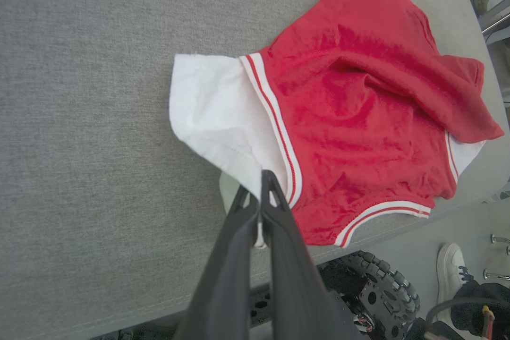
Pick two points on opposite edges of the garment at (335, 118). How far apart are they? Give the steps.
Real size ≈ 20.5 cm
Edge pixels: (297, 20), (374, 217)
Size in pixels = √((374 − 297)² + (217 − 20)²) = 212 px
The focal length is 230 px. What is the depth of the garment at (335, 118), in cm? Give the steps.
Depth = focal length × real size ÷ size in pixels = 230 × 20.5 ÷ 212 = 22.2 cm
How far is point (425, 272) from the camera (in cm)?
83.5
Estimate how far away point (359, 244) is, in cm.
25.7
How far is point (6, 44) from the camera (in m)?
0.127
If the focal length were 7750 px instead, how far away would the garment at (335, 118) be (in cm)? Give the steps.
Depth = focal length × real size ÷ size in pixels = 7750 × 20.5 ÷ 212 = 749.4 cm
